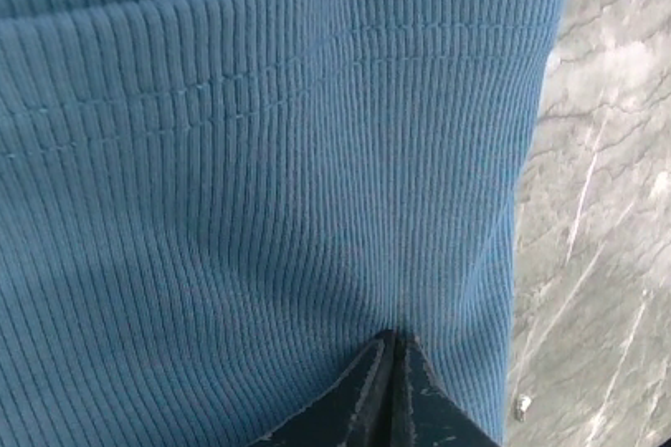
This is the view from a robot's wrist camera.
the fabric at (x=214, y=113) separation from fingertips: 71mm
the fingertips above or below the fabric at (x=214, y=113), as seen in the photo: below
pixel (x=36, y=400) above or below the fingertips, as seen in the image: below
